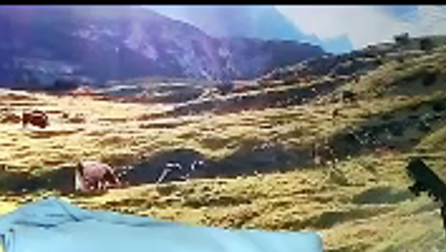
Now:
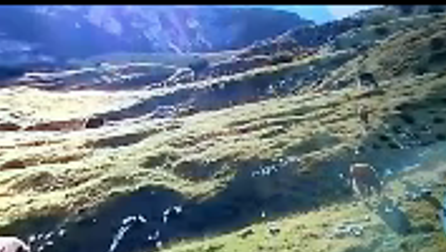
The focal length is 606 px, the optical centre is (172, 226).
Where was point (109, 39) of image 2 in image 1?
[145, 63]
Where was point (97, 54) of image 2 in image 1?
[133, 76]
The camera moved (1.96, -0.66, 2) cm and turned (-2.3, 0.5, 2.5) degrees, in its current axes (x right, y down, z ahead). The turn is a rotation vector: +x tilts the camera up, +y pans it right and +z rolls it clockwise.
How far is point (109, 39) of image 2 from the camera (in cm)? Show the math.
Match in image 1: (145, 63)
Lens distortion: small
With the camera's turn undone = (145, 63) rotated by (2.3, -0.5, -2.5) degrees = (132, 38)
Parallax in x = 132 − 109 = 23 px
Pixels from centre = 132 − 172 = -40 px
Depth = (focal length × move right − pixels from centre × move ahead) / parallax = (606 × 1.96 − (-40) × 2) / 23 = (1187.76 − (-80)) / 23 = 1267.76 / 23 = 55.1 cm
